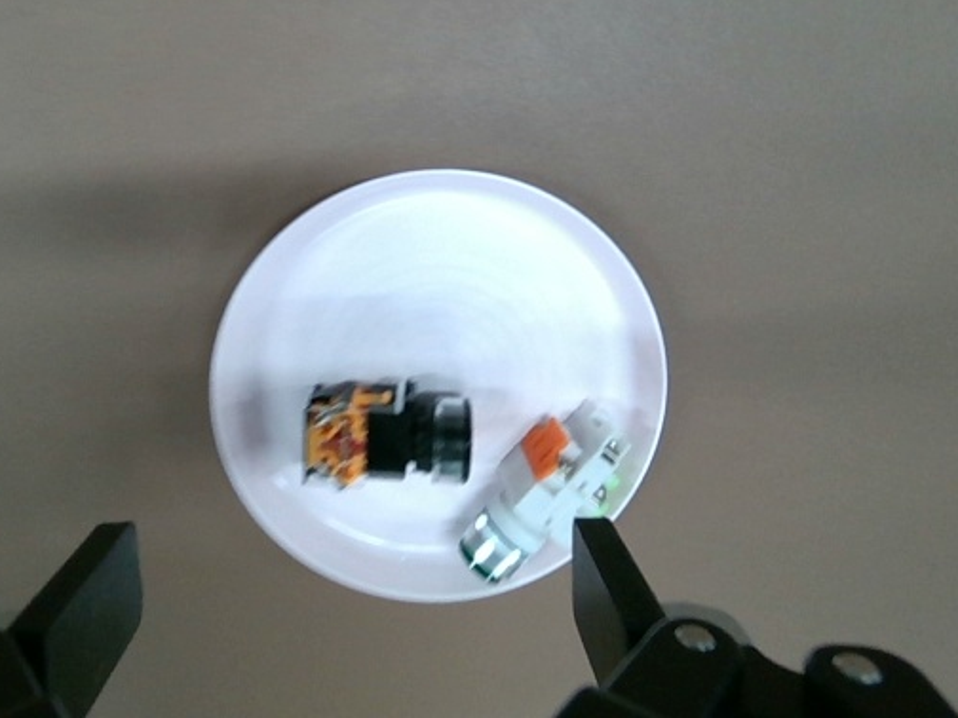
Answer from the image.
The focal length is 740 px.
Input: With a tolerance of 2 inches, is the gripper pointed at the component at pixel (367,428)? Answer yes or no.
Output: yes
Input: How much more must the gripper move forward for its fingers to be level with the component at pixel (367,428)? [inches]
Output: 4.9
